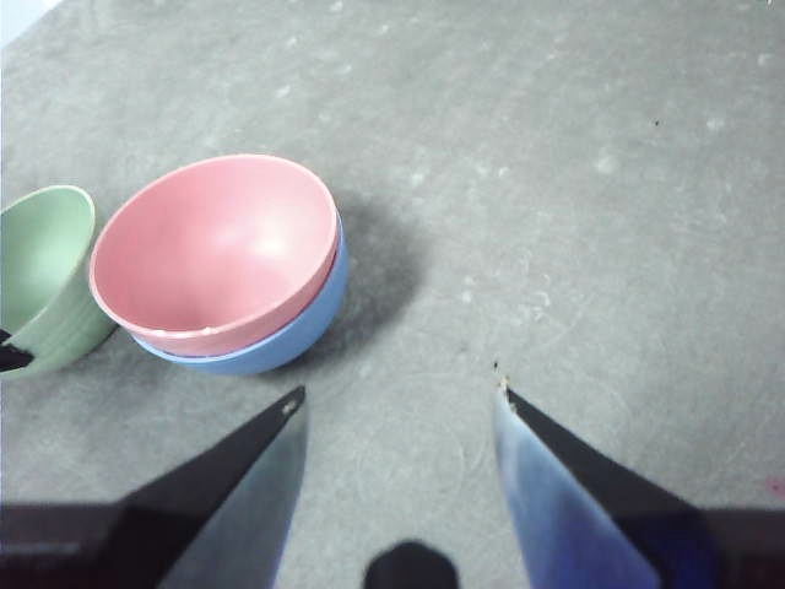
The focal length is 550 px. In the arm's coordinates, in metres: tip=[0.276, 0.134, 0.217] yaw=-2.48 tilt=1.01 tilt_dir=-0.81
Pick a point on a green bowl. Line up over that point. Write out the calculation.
Green bowl: pixel (43, 270)
Where the gripper would land: (458, 567)
Gap right in the image: about -0.332 m
Gap up in the image: about 0.229 m
Image right, in the arm's axes = (cos(yaw), sin(yaw)) = (cos(-2.48), sin(-2.48)) = (-0.789, -0.614)
Image up, in the arm's axes = (-sin(yaw), cos(yaw)) = (0.614, -0.789)
Move = gap right * image right + gap up * image up = -0.332 * (-0.789, -0.614) + 0.229 * (0.614, -0.789) = (0.403, 0.023) m
Goal = tip + move = (0.276, 0.134) + (0.403, 0.023) = (0.679, 0.157) m
Distance to move = sqrt(0.403^2 + 0.023^2) = 0.404 m
Already lined up (within 0.02 m)? 0.404 >= 0.02, so no
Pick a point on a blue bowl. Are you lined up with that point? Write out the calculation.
Blue bowl: pixel (308, 325)
Where the gripper would land: (458, 567)
Gap right in the image: about -0.076 m
Gap up in the image: about 0.115 m
Image right, in the arm's axes = (cos(yaw), sin(yaw)) = (cos(-2.48), sin(-2.48)) = (-0.789, -0.614)
Image up, in the arm's axes = (-sin(yaw), cos(yaw)) = (0.614, -0.789)
Move = gap right * image right + gap up * image up = -0.076 * (-0.789, -0.614) + 0.115 * (0.614, -0.789) = (0.131, -0.044) m
Goal = tip + move = (0.276, 0.134) + (0.131, -0.044) = (0.407, 0.090) m
Distance to move = sqrt(0.131^2 + (-0.044)^2) = 0.138 m
Lined up (within 0.02 m)? 0.138 >= 0.02, so no
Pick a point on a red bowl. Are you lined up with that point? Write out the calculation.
Red bowl: pixel (215, 250)
Where the gripper would land: (458, 567)
Gap right in the image: about -0.164 m
Gap up in the image: about 0.206 m
Image right, in the arm's axes = (cos(yaw), sin(yaw)) = (cos(-2.48), sin(-2.48)) = (-0.789, -0.614)
Image up, in the arm's axes = (-sin(yaw), cos(yaw)) = (0.614, -0.789)
Move = gap right * image right + gap up * image up = -0.164 * (-0.789, -0.614) + 0.206 * (0.614, -0.789) = (0.256, -0.062) m
Goal = tip + move = (0.276, 0.134) + (0.256, -0.062) = (0.532, 0.072) m
Distance to move = sqrt(0.256^2 + (-0.062)^2) = 0.263 m
Lined up (within 0.02 m)? 0.263 >= 0.02, so no
